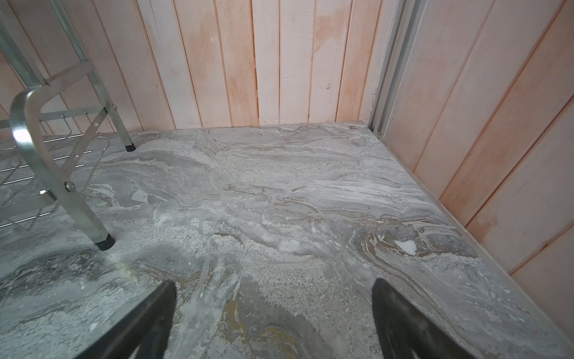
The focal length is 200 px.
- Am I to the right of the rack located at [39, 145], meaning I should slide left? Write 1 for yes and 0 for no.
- 1
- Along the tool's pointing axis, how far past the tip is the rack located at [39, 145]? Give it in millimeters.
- Roughly 110 millimeters ahead of the tips.
